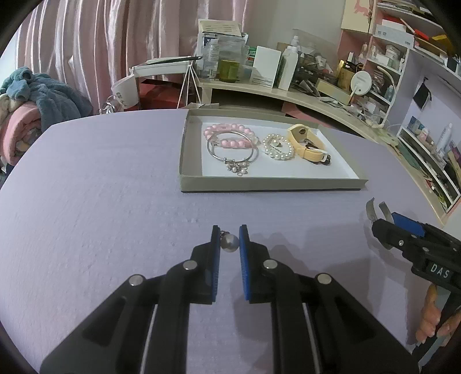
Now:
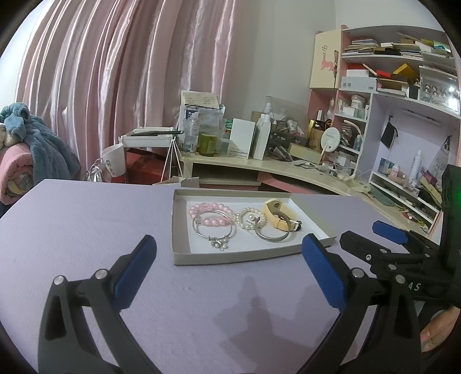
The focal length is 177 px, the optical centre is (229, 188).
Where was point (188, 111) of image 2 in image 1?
[206, 38]
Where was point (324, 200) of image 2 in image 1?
[353, 140]
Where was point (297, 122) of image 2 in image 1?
[326, 59]
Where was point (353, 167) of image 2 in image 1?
[382, 116]
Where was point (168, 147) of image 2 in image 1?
[184, 73]
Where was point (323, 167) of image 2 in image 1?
[352, 109]
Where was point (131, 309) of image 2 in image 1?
[124, 247]
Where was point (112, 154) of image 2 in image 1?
[123, 86]
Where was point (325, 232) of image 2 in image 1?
[355, 172]
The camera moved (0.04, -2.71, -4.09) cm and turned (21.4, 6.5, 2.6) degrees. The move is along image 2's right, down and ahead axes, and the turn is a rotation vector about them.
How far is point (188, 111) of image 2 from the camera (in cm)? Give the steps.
Match in image 1: (206, 38)
Lens distortion: too large to triangulate
Depth by eye ~ 77.3 cm
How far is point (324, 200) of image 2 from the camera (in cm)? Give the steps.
Match in image 1: (353, 140)
Lens distortion: too large to triangulate
Depth by eye ~ 51.8 cm
